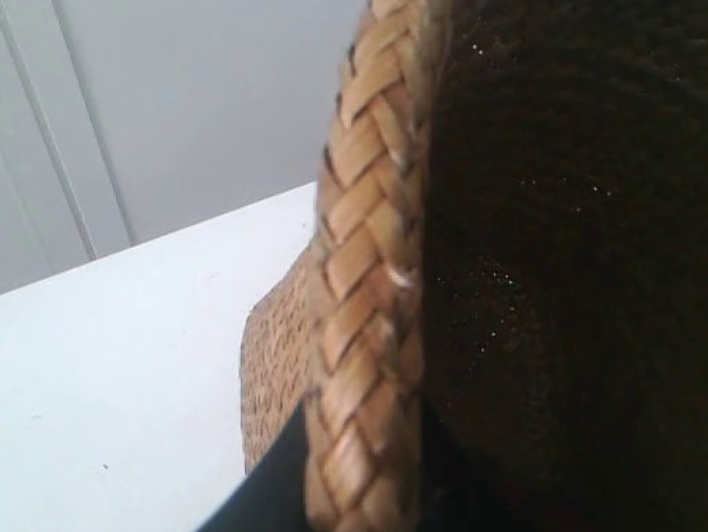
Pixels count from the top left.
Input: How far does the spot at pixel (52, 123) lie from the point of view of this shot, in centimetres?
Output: 52.4cm
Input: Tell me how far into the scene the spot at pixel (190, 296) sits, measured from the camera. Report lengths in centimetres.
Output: 57.8cm
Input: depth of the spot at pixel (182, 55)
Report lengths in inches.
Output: 21.6in
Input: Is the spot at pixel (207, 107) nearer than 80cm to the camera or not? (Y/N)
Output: Y
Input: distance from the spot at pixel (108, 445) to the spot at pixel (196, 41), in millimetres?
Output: 313mm
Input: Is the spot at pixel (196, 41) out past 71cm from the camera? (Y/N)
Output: N
